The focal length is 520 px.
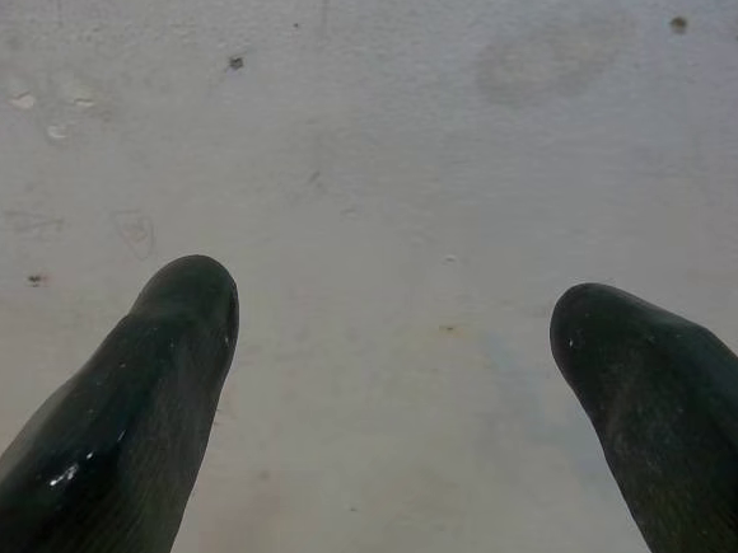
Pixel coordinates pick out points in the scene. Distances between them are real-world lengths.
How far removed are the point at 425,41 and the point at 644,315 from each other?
0.789ft

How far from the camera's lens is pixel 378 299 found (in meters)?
0.373

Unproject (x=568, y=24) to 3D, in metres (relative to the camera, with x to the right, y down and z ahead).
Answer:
(0.104, -0.132, 0.268)

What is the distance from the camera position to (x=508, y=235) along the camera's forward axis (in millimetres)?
335

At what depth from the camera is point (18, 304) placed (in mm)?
422

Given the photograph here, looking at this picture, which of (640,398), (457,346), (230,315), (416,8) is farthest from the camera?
(457,346)

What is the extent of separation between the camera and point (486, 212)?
328 mm

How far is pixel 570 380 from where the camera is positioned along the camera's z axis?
0.099 metres

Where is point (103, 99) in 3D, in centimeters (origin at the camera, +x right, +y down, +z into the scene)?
(-16.6, -11.1, 32.0)

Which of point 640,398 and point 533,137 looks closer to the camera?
point 640,398

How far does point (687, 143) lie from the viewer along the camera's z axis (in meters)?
0.291

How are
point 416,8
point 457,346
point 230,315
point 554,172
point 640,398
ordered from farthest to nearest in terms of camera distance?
point 457,346 > point 554,172 > point 416,8 > point 230,315 > point 640,398

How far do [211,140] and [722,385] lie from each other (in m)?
0.313

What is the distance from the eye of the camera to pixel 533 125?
29.7 cm

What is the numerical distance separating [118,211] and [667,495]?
37.0cm

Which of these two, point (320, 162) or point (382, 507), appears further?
point (382, 507)

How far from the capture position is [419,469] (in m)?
0.463

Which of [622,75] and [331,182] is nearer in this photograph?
[622,75]

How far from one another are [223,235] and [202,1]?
0.483 ft

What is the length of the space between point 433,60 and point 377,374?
23.5cm

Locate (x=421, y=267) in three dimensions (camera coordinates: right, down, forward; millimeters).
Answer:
(36, -6, 355)

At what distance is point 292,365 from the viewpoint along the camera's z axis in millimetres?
417

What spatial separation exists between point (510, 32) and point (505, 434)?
0.303 metres
